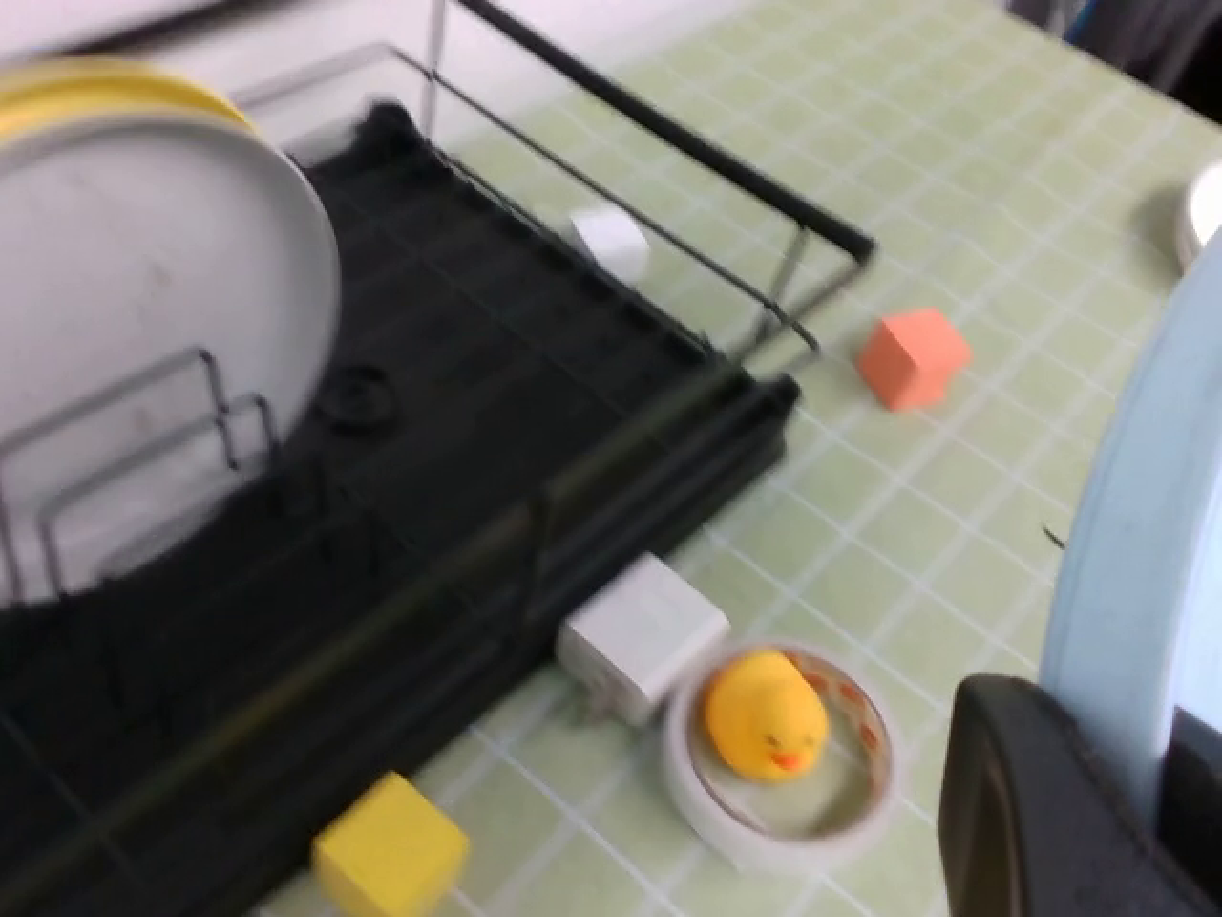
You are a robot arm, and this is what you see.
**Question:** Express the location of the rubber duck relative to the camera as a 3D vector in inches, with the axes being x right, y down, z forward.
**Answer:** [2.5, 3.7, 17.5]

